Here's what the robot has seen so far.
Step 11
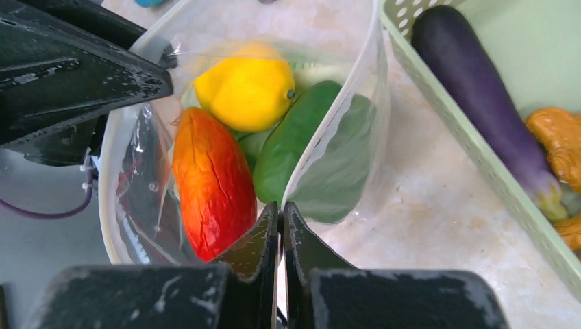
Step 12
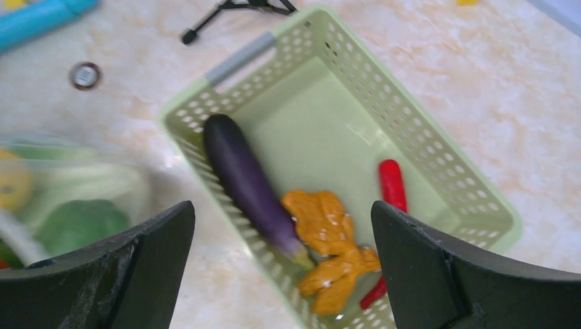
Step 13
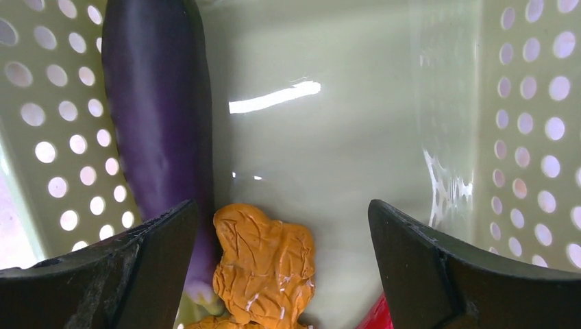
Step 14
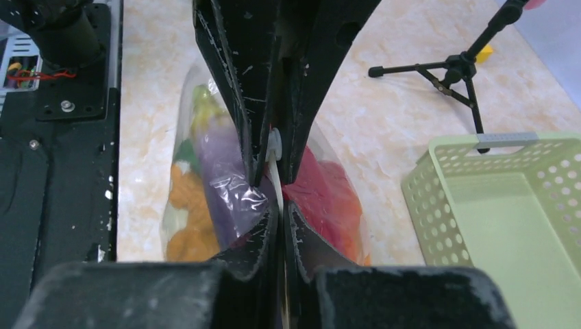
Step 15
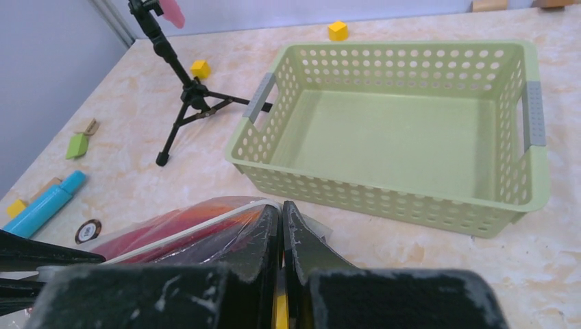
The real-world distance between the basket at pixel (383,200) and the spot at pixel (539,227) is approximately 6.1 inches.
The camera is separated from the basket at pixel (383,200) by 11.2 inches.
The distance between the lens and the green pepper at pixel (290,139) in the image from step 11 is 7.5 inches.
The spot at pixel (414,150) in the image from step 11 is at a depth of 11.2 inches.
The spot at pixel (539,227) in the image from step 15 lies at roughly 11.2 inches from the camera.
